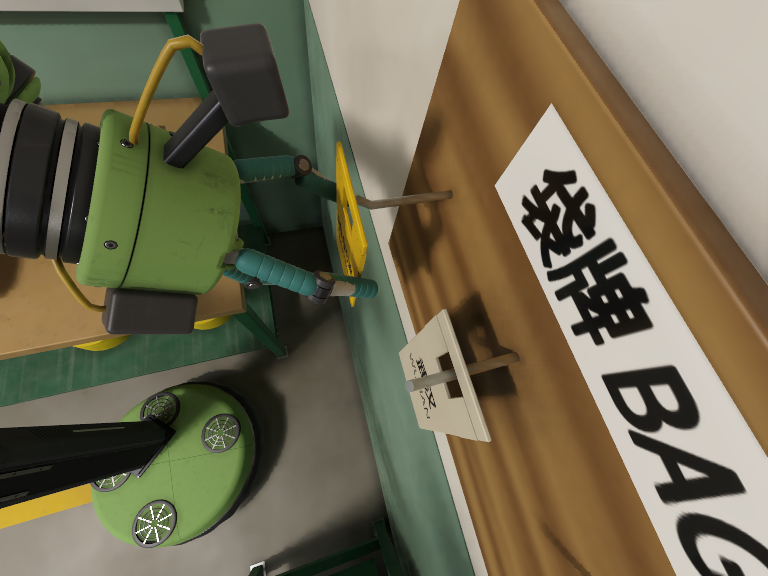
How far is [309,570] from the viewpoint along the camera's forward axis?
1.109 meters

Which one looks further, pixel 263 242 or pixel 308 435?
pixel 263 242

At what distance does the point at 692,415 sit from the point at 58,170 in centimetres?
23.7

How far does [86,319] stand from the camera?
0.701m

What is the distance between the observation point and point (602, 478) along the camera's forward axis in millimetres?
138

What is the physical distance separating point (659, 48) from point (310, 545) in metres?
1.694

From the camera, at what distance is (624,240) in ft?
0.354

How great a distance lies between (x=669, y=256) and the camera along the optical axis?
96 mm

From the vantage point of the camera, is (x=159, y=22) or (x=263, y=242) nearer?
(x=159, y=22)

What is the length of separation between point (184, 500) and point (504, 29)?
1.495 metres

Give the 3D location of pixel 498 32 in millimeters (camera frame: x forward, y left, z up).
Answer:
(147, -55, 123)

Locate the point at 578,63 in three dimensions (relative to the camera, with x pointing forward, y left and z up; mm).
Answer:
(113, -72, 83)

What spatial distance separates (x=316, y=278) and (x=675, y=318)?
0.154 meters

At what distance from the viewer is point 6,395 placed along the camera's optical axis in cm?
117.2

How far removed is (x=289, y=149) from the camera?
127.4 cm

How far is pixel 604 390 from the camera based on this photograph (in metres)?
0.128

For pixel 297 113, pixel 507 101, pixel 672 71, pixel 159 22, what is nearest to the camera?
pixel 672 71

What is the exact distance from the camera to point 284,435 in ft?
4.641

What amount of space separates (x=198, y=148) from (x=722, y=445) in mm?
213

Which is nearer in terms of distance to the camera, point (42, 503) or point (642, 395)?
point (642, 395)

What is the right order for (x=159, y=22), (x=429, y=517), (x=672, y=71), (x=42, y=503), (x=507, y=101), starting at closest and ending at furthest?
(x=672, y=71), (x=507, y=101), (x=429, y=517), (x=159, y=22), (x=42, y=503)

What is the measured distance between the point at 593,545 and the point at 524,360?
0.092 meters

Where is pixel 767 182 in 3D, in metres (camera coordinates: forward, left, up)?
(0.083, -0.104, 0.029)
